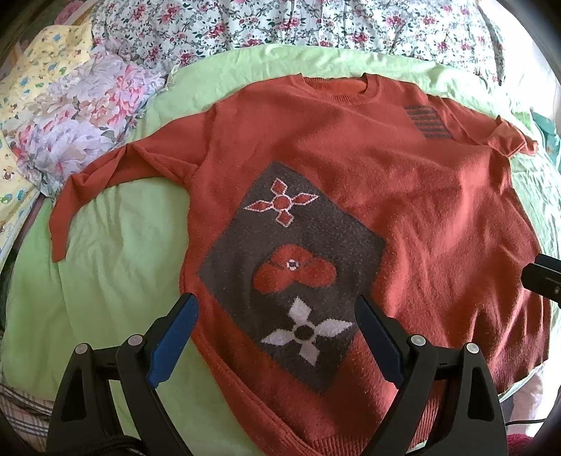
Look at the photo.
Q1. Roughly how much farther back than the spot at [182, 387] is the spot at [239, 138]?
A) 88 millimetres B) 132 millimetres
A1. B)

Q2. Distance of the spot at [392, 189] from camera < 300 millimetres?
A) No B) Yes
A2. B)

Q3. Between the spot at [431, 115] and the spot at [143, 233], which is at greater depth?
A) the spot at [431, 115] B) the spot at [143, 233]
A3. A)

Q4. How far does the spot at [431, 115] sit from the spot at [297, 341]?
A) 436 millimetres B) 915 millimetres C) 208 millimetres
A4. A)

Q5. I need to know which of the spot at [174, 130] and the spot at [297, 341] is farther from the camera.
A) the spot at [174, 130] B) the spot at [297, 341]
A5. A)

